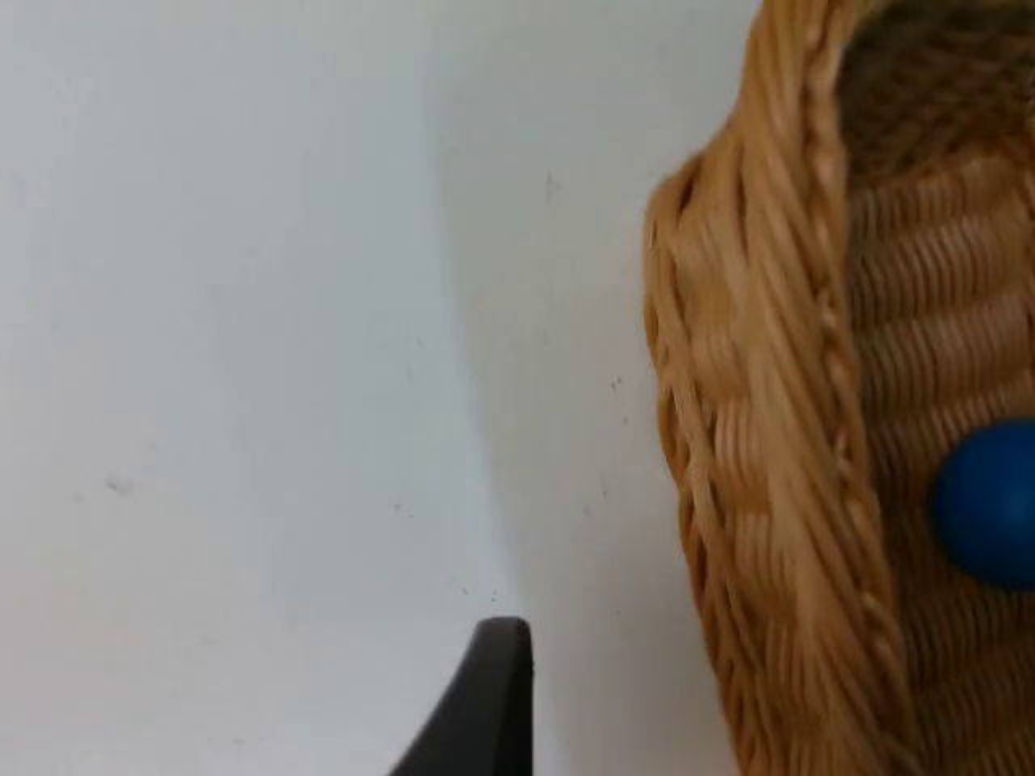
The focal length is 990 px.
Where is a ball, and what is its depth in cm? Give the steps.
Pixel: (992, 500)
Opposite edges: (982, 429), (982, 581)
Size in pixels = 581 − 429 = 152 px
Real size ≈ 4.0 cm
Distance = focal length × real size / size in pixels = 990 × 4.0 / 152 = 26.1 cm
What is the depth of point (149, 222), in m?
0.183
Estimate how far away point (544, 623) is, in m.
0.227
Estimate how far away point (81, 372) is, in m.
0.177
